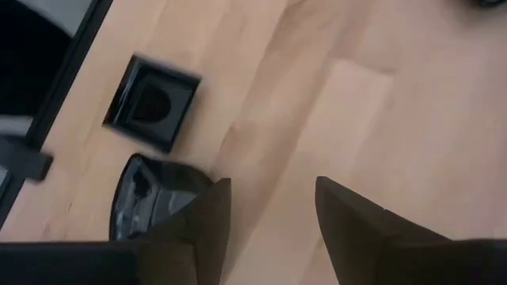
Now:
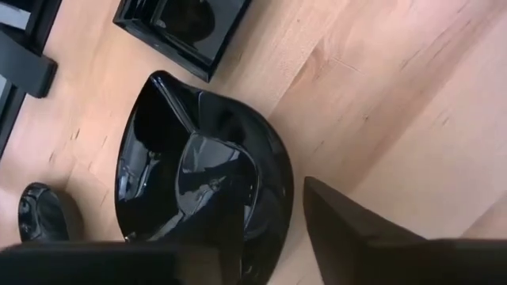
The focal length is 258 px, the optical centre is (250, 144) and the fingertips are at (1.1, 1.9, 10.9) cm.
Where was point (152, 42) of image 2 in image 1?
[129, 134]
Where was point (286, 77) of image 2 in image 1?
[216, 144]
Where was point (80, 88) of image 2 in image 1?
[72, 171]
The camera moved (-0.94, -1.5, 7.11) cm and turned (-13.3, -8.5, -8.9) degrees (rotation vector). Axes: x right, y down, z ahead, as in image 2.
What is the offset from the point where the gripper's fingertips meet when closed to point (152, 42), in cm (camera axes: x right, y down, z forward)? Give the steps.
Same point in image 1: (129, 134)
Lens distortion: small
Without the rotation = (129, 134) rotated by (13.3, 8.5, 8.9) degrees = (176, 59)
Parallax in x = 176 - 152 = 24 px
Pixels from centre = 176 - 250 = -74 px
Depth = (focal length * move right - pixels from centre * move ahead) / parallax = (258 * (-0.94) - (-74) * 7.11) / 24 = (-242.52 - (-526.14)) / 24 = 283.62 / 24 = 11.8 cm
Right of the camera = (x - centre x) * depth / focal length = (152 - 250) * 11.8 / 258 = -4.5 cm
Down from the camera = (y - centre y) * depth / focal length = (42 - 144) * 11.8 / 258 = -4.7 cm
From the fingertips = (right, down, depth) - fingertips = (-4.5, -4.7, 11.8) - (1.1, 1.9, 10.9) = (-5.6, -6.6, 0.9) cm
Between the fingers? no
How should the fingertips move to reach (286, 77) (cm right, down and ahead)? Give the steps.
Same point in image 1: (216, 144)
Lens distortion: small
Without the rotation = (216, 144) rotated by (13.3, 8.5, 8.9) degrees = (259, 81)
Parallax in x = 259 - 286 = -27 px
Pixels from centre = 259 - 250 = 9 px
Depth = (focal length * move right - pixels from centre * move ahead) / parallax = (258 * (-0.94) - 9 * 7.11) / (-27) = (-242.52 - 63.99) / (-27) = -306.51 / (-27) = 11.4 cm
Right of the camera = (x - centre x) * depth / focal length = (286 - 250) * 11.4 / 258 = 1.6 cm
Down from the camera = (y - centre y) * depth / focal length = (77 - 144) * 11.4 / 258 = -3.0 cm
From the fingertips = (right, down, depth) - fingertips = (1.6, -3.0, 11.4) - (1.1, 1.9, 10.9) = (0.5, -4.9, 0.5) cm
Between the fingers? no
